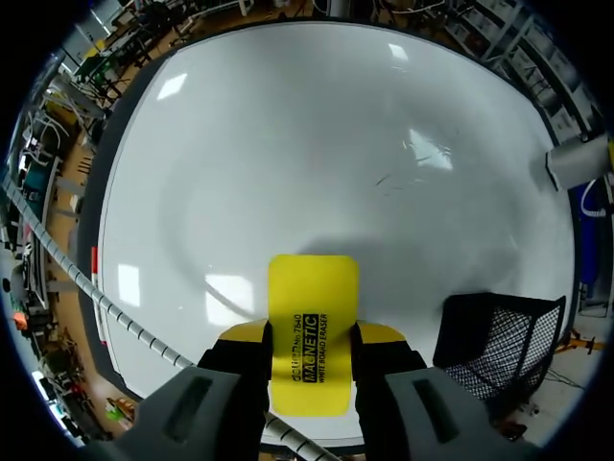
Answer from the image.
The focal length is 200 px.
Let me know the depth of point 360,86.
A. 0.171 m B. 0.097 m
A
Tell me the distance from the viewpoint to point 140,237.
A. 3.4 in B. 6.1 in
B
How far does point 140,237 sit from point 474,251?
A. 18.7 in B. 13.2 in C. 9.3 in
B
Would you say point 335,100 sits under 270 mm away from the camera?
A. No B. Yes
B
